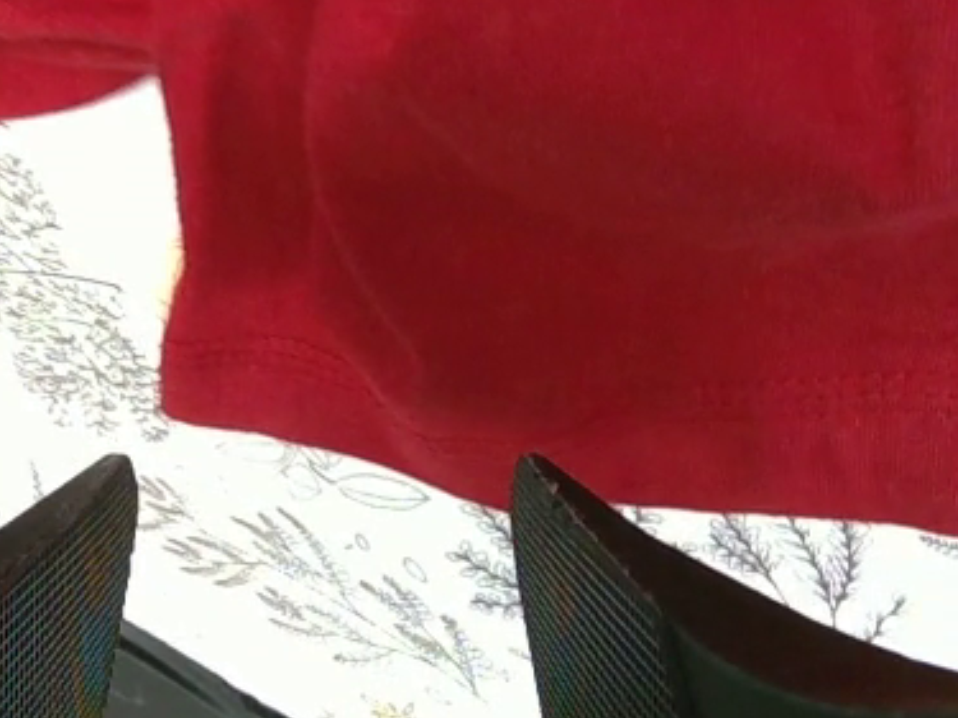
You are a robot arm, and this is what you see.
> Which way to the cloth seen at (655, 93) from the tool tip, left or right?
I'm going with right.
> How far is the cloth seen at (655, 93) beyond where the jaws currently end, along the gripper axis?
Roughly 1.5cm ahead of the tips.
